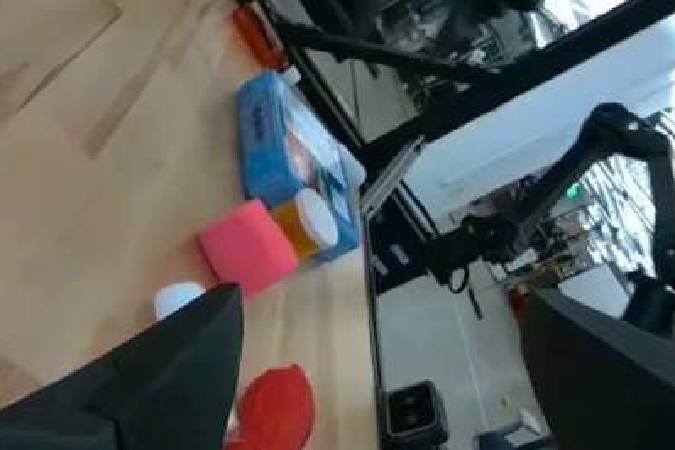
Q1. At what distance from the camera does the white cap at (315, 215) appear? Use a full sentence.
A1. The camera sees the white cap at (315, 215) at a depth of 42.8 cm.

Q2. Would the blue first-aid box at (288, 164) remain out ahead of the end effector after it moves 30 cm forward? Reply YES or NO.
A2. YES

Q3. Which way should the end effector shift to line up with the white cap at (315, 215), left or right? Use a full sentence.
A3. For alignment with the white cap at (315, 215), the direction of travel is left.

Q4. Where's the blue first-aid box relative to the claw, left or right? Use a full sentence.
A4. The blue first-aid box is positioned to the gripper's left.

